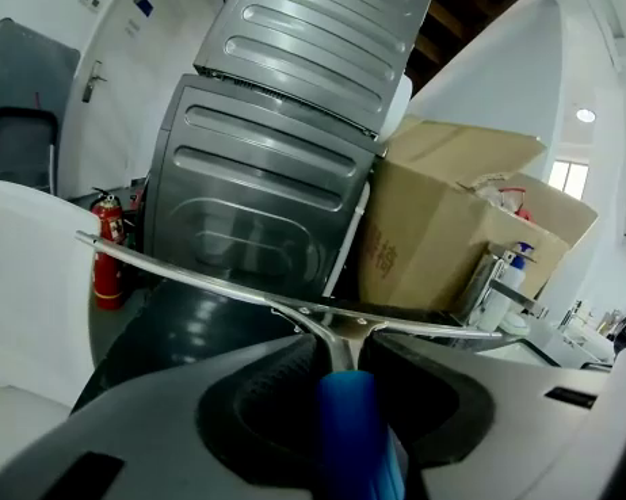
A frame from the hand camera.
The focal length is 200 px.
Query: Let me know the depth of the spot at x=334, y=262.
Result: 0.583m.
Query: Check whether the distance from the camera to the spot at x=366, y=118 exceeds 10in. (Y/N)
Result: Y.
